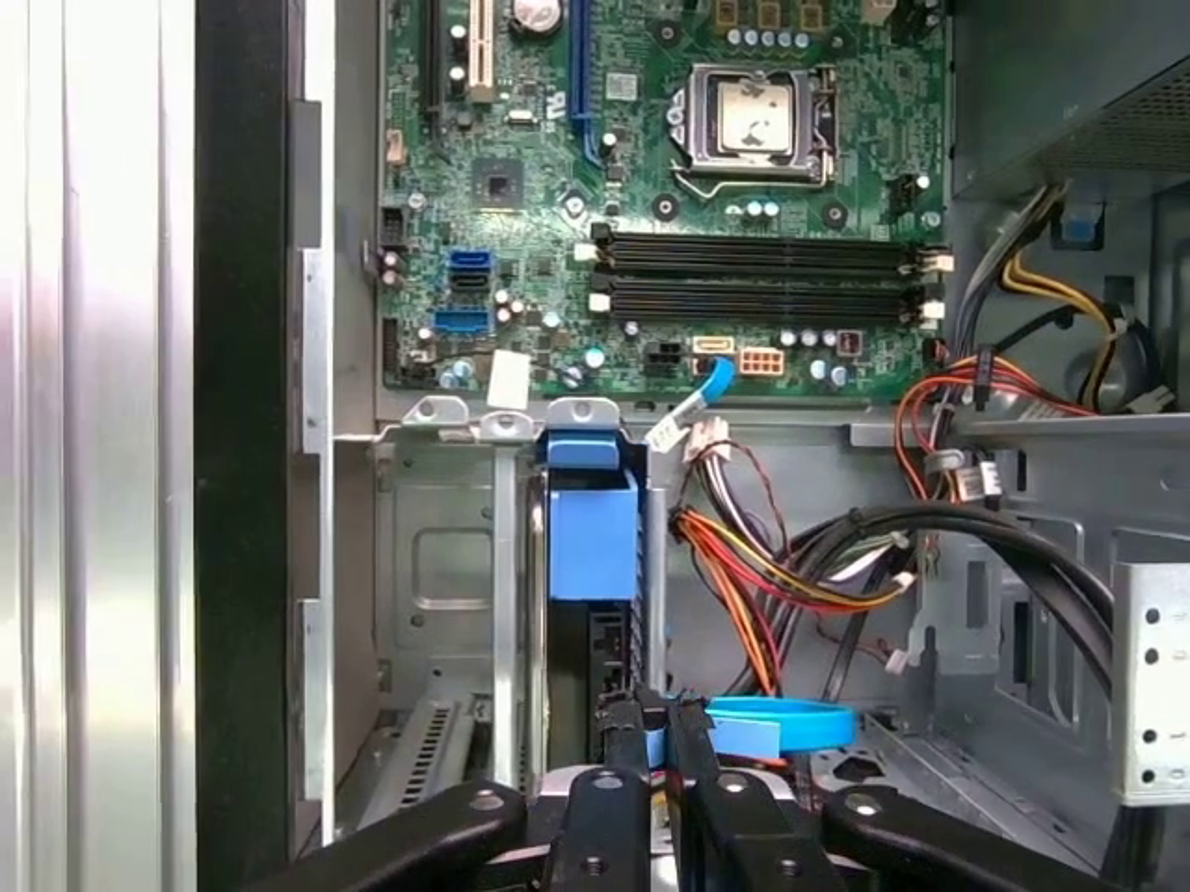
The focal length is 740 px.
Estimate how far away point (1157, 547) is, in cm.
21.1
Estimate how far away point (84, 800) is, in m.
0.320
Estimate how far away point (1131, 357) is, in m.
0.337
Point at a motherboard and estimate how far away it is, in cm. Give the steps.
Pixel: (638, 190)
Edge pixels: (383, 200), (943, 200)
Apparent size = 943 - 383 = 560 px
Real size ~ 24.4 cm
Distance = focal length * real size / apparent size = 740 * 24.4 / 560 = 32.2 cm
